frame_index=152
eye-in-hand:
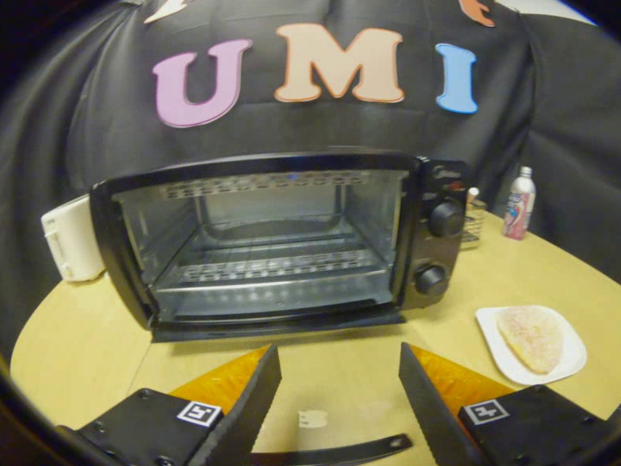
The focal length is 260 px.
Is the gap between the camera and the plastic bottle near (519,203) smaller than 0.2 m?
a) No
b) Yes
a
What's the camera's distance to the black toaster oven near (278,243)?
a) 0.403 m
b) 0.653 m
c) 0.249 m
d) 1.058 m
a
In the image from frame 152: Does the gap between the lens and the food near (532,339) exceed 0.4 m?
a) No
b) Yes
a
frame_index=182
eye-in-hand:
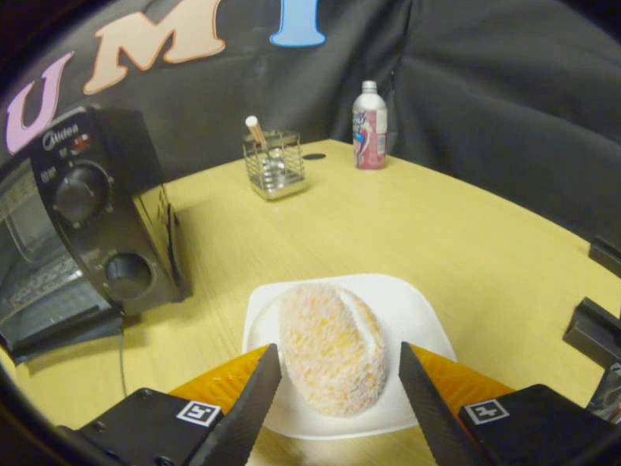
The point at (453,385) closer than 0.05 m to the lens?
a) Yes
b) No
b
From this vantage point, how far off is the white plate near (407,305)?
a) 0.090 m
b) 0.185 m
b
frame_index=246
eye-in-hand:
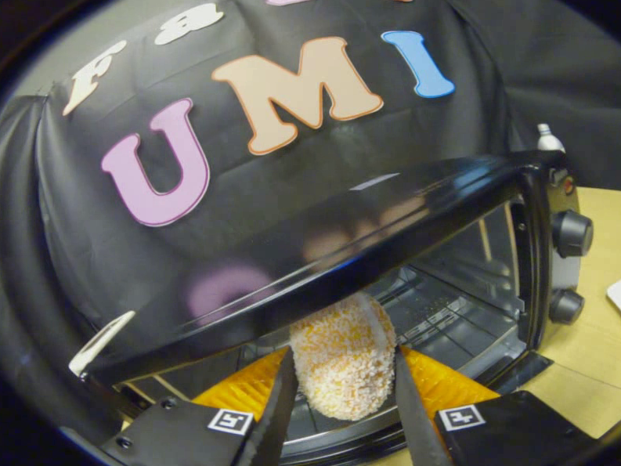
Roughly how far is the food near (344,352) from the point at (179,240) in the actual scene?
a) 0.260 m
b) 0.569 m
b
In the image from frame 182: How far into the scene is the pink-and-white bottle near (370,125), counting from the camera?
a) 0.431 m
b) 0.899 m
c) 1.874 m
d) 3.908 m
a
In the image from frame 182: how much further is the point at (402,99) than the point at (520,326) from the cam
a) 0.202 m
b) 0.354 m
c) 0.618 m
c
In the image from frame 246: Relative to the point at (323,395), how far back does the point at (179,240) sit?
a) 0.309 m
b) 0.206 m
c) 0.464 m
c
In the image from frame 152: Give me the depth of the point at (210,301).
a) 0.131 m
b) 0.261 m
b
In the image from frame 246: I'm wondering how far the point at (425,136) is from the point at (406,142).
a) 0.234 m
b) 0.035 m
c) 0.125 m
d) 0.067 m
d
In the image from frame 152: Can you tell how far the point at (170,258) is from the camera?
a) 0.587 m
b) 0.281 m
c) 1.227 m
b
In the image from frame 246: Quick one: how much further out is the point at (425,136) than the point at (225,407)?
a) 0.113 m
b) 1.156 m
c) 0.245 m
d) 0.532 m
d
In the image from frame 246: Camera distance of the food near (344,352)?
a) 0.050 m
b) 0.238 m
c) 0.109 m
c
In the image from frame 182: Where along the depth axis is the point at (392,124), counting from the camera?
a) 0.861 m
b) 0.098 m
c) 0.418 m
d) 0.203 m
a
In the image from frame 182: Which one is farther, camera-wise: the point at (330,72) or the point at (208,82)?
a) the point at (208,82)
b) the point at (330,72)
b
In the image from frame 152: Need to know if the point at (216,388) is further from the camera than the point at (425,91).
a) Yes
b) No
b
